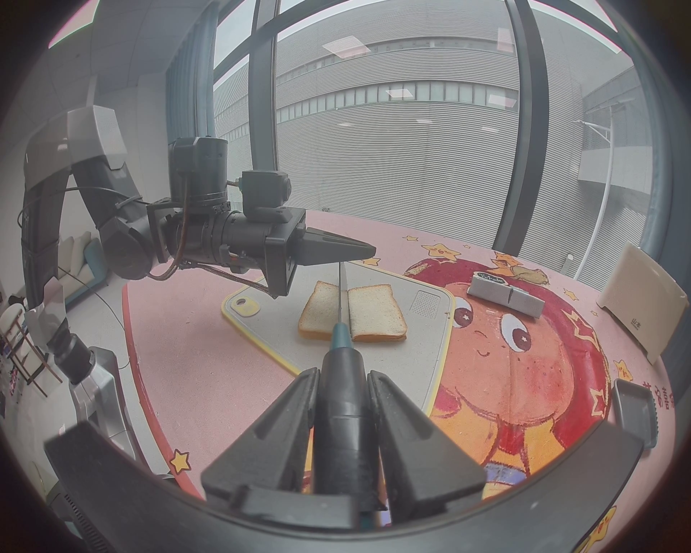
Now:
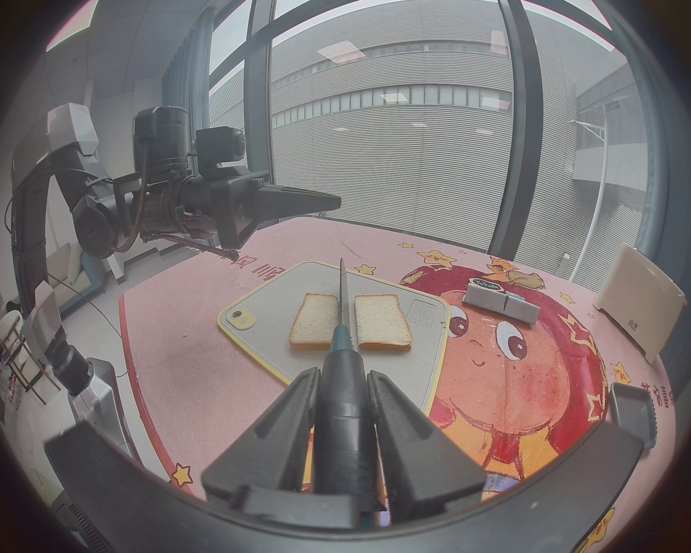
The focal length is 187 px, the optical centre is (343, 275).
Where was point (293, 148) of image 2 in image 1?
[298, 143]
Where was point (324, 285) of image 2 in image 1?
[329, 276]
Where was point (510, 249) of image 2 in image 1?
[514, 248]
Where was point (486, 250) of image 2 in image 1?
[489, 247]
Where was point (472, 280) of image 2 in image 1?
[476, 273]
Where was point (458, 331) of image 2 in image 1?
[463, 322]
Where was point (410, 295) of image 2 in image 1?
[414, 285]
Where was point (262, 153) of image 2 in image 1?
[266, 148]
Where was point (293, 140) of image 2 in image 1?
[297, 135]
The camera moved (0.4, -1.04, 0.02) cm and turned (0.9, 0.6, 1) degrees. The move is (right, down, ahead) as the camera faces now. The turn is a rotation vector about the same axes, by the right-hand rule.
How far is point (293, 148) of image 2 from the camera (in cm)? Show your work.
Same point in image 1: (298, 143)
Lens distortion: too large to triangulate
Depth by eye ≈ 103.1 cm
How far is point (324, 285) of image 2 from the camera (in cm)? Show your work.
Same point in image 1: (329, 276)
Lens distortion: small
With the camera's turn undone = (329, 276) rotated by (-0.9, -0.6, -1) degrees = (327, 279)
Shift in y = 279 - 285 = -6 px, too small to triangulate
Depth by eye ≈ 27.7 cm
